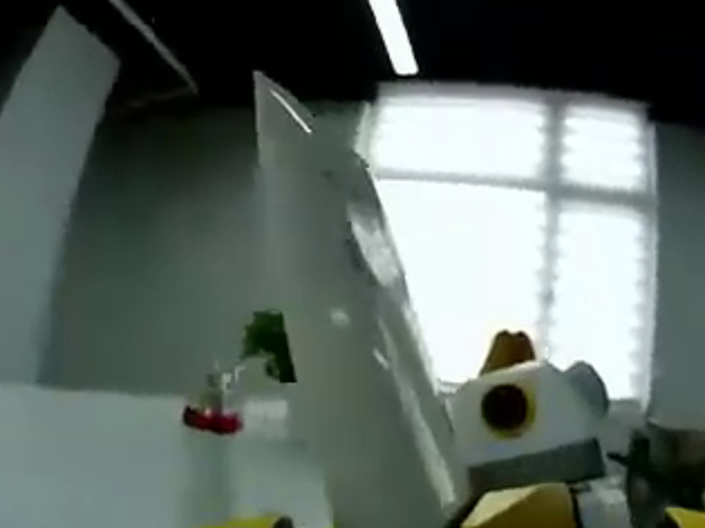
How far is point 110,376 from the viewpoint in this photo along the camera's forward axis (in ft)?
10.139

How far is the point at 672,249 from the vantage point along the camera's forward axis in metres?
2.195

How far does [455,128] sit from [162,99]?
2393 mm

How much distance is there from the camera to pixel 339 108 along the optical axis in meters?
3.049

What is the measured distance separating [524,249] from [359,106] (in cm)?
142.8

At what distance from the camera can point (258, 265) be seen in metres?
2.891

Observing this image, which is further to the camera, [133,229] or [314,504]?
[133,229]

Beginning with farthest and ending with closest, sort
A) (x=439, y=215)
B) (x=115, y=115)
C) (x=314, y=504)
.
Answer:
1. (x=115, y=115)
2. (x=439, y=215)
3. (x=314, y=504)

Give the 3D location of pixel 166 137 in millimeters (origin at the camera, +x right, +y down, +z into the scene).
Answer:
(-1526, -1010, 3520)

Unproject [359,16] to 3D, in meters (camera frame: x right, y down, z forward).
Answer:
(-0.031, -1.466, 2.560)

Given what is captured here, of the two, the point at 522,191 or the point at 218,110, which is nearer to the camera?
the point at 522,191

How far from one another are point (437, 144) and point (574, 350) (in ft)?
4.783

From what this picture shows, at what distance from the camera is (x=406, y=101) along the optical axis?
2.954 m

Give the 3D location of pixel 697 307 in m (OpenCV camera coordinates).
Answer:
(1.843, 0.210, 2.065)

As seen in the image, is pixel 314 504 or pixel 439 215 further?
pixel 439 215

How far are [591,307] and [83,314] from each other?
141.37 inches

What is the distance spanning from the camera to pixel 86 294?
337.3 centimetres

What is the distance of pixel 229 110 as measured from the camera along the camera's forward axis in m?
3.364

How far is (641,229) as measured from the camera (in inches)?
90.44

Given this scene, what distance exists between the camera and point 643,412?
202.2 cm

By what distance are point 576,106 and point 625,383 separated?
1718 millimetres

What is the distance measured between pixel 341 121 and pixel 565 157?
1428mm

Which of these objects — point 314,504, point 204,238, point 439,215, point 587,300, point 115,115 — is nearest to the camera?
point 314,504
